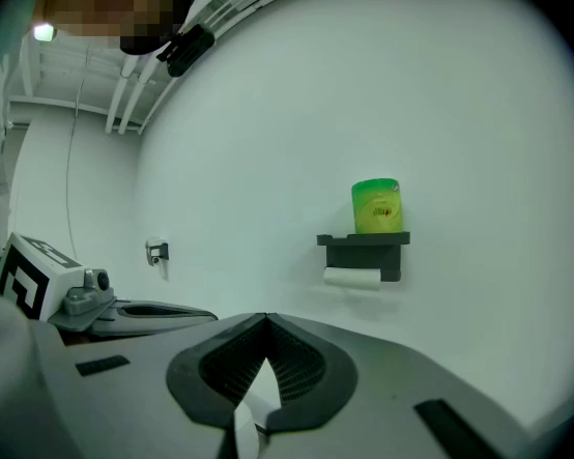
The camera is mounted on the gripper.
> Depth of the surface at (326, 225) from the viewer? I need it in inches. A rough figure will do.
15 inches
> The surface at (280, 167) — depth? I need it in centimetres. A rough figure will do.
45 centimetres
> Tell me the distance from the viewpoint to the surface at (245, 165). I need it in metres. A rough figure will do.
0.51 metres
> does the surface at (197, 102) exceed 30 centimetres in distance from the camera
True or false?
true
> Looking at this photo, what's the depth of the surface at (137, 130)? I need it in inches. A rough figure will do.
50 inches
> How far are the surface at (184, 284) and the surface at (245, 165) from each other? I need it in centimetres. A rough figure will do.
69 centimetres
